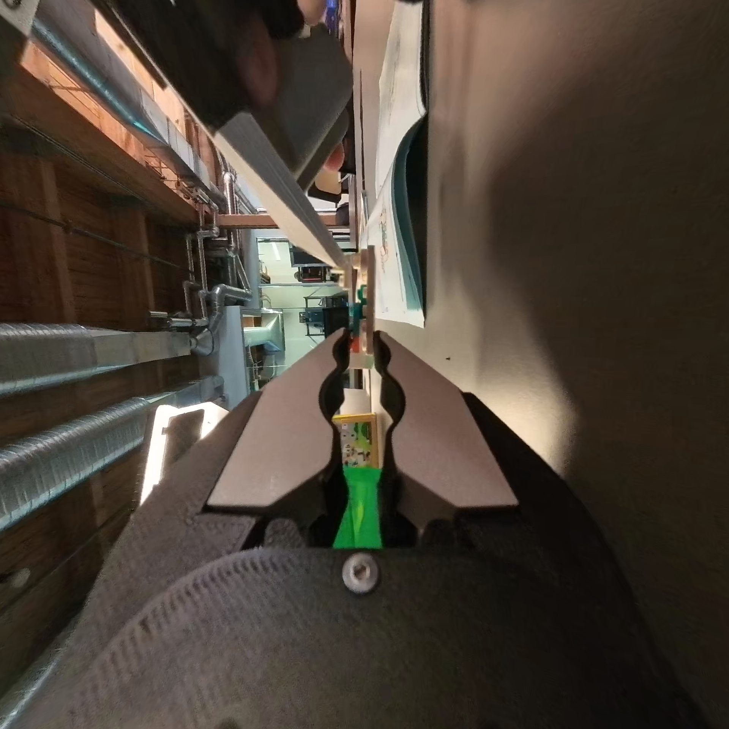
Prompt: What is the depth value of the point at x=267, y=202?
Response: Roughly 12.4 centimeters from the viewpoint.

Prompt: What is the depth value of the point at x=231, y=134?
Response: Roughly 10.4 centimeters from the viewpoint.

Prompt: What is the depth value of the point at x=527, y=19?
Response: Roughly 8.7 centimeters from the viewpoint.

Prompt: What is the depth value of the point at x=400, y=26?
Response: Roughly 22.5 centimeters from the viewpoint.

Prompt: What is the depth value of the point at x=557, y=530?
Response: Roughly 6.0 centimeters from the viewpoint.

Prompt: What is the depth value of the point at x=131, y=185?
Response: Roughly 336.3 centimeters from the viewpoint.

